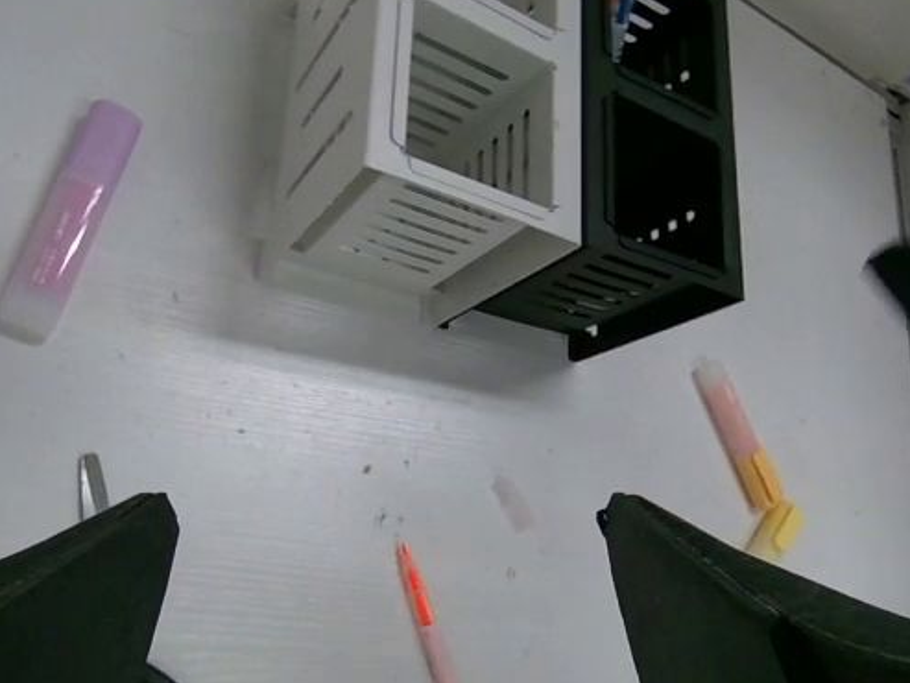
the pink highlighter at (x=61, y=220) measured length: 122mm
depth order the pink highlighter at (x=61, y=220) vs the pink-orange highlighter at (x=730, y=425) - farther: the pink-orange highlighter
